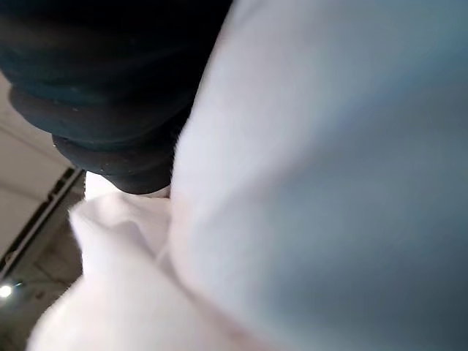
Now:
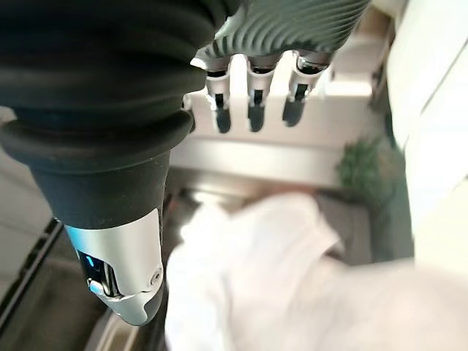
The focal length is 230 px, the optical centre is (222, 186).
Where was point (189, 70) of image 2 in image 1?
on the gripper
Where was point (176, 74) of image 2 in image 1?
on the gripper
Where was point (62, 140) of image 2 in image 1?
on the gripper
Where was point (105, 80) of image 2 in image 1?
on the gripper
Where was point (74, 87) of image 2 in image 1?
on the gripper
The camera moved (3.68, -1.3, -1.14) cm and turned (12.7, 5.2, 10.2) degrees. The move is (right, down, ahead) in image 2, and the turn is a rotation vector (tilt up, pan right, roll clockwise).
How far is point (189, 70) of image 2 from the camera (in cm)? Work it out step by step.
In image 1: it moves with the camera, so can't triangulate
Depth by eye ≈ 5.9 cm
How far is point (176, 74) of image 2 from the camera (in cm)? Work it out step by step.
In image 1: it moves with the camera, so can't triangulate
Depth by eye ≈ 5.5 cm
